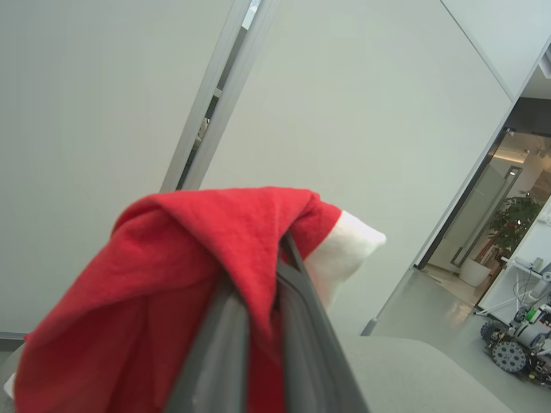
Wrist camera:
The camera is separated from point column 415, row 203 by 107.4 centimetres.
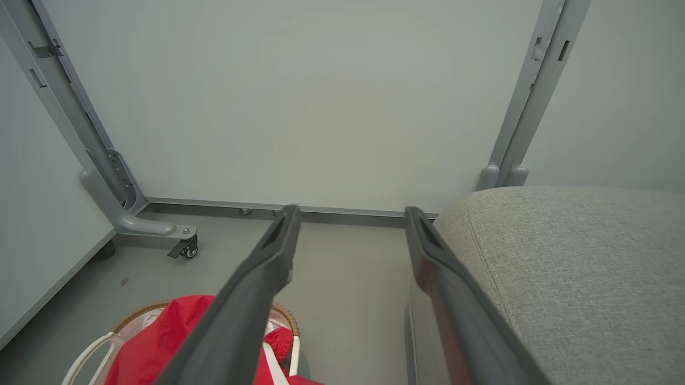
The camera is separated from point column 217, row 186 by 71.2 centimetres.
